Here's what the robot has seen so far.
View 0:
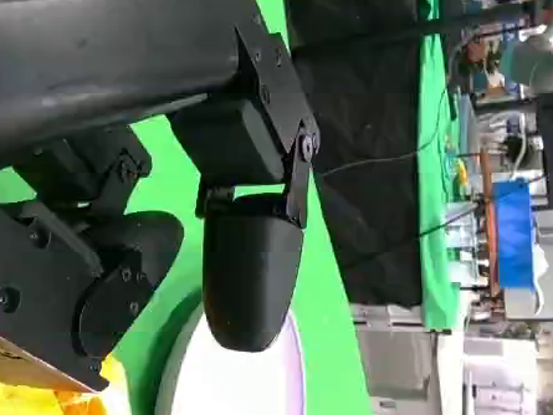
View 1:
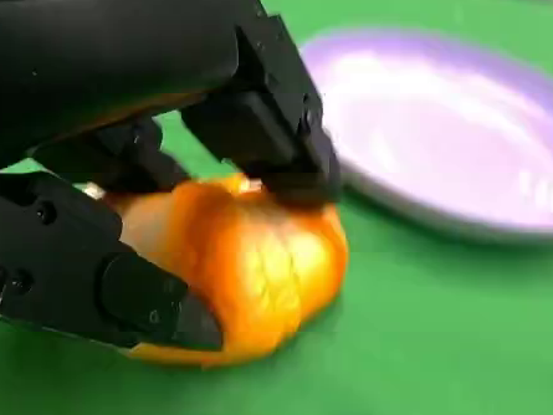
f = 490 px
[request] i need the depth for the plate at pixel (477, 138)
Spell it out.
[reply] Eleven inches.
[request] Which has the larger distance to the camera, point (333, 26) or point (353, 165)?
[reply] Point (333, 26).
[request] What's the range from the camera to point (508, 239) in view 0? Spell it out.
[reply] Forty-three inches.
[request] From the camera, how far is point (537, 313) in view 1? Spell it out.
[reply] Eight inches.
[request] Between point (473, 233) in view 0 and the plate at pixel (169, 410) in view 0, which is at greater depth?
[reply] Point (473, 233) in view 0.
